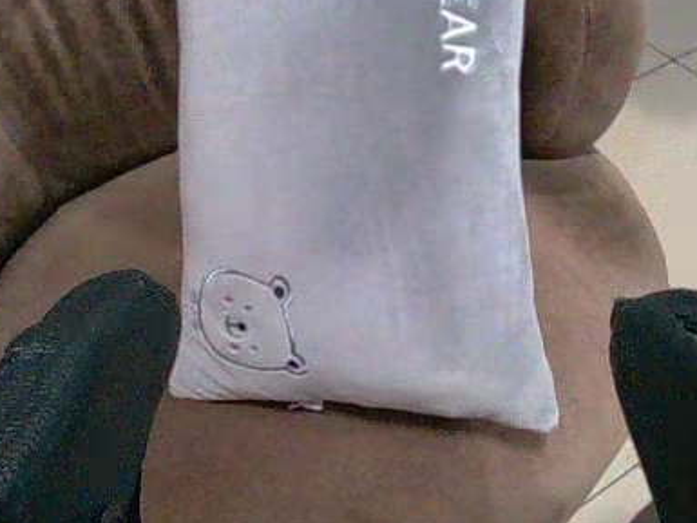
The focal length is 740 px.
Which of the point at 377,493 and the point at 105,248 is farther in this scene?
the point at 105,248

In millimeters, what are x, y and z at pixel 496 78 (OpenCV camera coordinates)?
(91, -112, 455)

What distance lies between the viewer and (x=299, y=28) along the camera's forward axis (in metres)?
0.454

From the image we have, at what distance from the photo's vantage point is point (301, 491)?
1.766 feet

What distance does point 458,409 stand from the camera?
0.512 m

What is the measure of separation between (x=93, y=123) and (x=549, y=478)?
1.711 feet

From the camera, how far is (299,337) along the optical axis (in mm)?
497

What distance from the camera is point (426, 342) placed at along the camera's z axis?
0.486 metres

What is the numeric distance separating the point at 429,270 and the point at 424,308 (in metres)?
0.026

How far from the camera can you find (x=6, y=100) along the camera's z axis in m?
0.646

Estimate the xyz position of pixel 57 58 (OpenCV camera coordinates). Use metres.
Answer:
(-0.264, -0.184, 0.663)

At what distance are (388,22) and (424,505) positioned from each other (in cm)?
33.8

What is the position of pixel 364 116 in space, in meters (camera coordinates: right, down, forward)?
(0.010, -0.089, 0.454)

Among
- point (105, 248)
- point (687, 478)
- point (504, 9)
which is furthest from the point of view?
point (105, 248)

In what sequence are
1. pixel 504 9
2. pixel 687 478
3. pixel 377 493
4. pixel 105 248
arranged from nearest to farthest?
pixel 687 478 → pixel 504 9 → pixel 377 493 → pixel 105 248

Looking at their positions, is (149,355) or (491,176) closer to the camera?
(149,355)

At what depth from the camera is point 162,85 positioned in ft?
2.415

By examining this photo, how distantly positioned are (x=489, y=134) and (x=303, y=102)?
117mm

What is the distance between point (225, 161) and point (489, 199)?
0.174 m

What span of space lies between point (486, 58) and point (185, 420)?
341 mm

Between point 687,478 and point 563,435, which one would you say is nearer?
point 687,478

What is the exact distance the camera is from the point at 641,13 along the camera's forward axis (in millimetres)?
717

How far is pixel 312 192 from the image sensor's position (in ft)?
1.546
